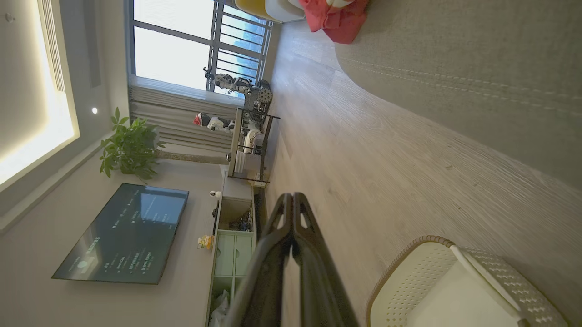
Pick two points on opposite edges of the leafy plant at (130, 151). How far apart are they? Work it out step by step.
True span ≈ 81.2 cm
Endpoints: (122, 173), (144, 119)
Span in pixels = √((144 − 122)² + (173 − 119)²) = 58 px
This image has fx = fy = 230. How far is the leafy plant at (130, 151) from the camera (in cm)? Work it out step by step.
Distance from the camera = focal length × true span / span in pixels = 230 × 81.2 / 58 = 322.0 cm
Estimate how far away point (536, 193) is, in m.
0.360
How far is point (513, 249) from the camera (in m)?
0.379
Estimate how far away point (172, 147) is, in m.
3.403
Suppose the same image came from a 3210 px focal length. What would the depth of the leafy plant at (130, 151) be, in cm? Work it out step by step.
Distance from the camera = focal length × true span / span in pixels = 3210 × 81.2 / 58 = 4494.0 cm
